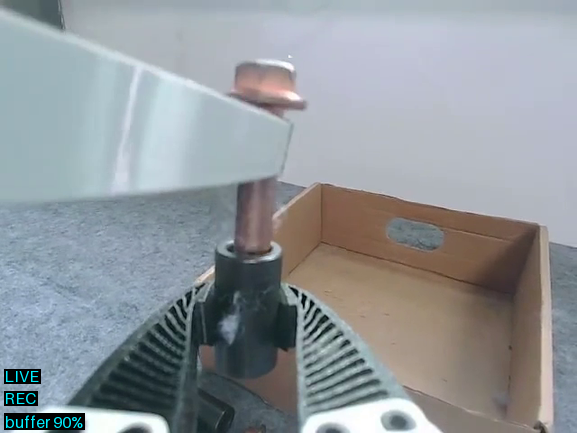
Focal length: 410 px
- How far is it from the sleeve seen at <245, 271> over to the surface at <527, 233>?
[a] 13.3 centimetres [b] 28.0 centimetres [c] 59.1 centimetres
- b
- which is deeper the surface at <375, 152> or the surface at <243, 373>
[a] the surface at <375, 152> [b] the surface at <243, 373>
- a
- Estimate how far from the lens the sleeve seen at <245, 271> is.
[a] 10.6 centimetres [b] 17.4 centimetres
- a
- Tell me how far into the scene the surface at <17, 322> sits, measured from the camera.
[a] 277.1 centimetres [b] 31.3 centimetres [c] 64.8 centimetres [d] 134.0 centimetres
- b
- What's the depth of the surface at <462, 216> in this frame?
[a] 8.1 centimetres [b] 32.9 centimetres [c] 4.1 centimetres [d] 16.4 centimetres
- b
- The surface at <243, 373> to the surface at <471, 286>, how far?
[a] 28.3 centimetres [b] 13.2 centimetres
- a
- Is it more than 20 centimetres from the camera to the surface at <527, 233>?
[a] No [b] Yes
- b
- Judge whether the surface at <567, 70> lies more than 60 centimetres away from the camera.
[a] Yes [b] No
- b
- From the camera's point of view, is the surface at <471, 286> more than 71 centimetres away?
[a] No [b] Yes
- a
